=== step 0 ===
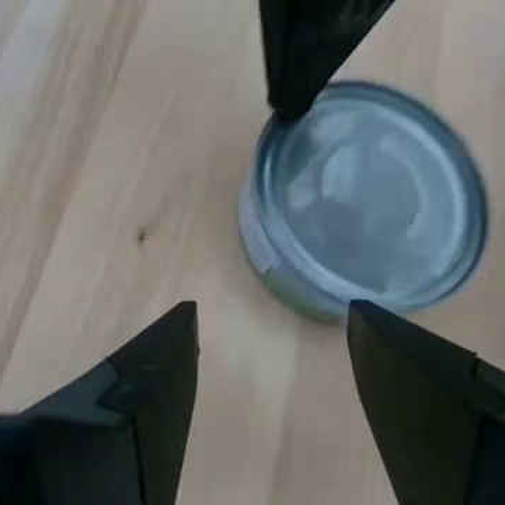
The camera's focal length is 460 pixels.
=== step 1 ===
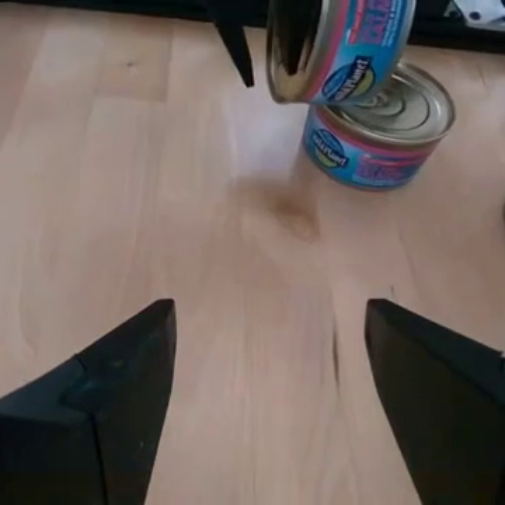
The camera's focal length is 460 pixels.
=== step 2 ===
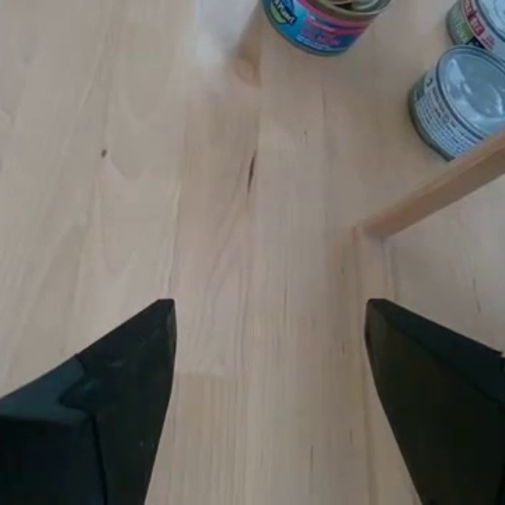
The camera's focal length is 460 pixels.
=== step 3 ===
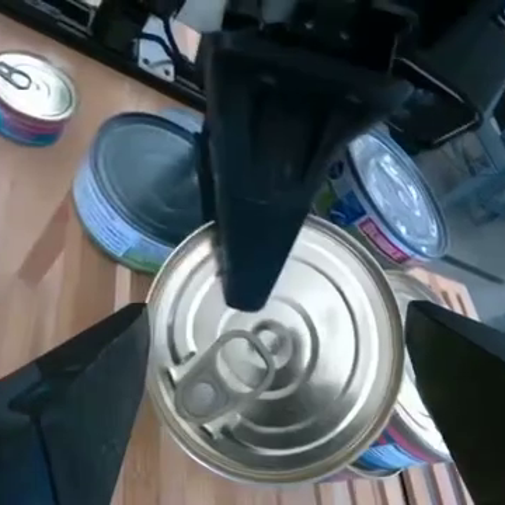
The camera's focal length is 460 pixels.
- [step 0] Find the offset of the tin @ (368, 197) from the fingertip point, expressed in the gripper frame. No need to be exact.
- Move 39 millimeters right, 19 millimeters up and 58 millimeters forward.
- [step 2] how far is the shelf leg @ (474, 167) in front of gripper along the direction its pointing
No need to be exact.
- Approximately 112 millimeters.
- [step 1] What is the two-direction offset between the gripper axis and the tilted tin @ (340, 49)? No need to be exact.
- 39 millimeters right and 69 millimeters up, then it's aligned.
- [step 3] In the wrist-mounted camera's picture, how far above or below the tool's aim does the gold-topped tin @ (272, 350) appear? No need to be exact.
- Looks like 23 millimeters down.
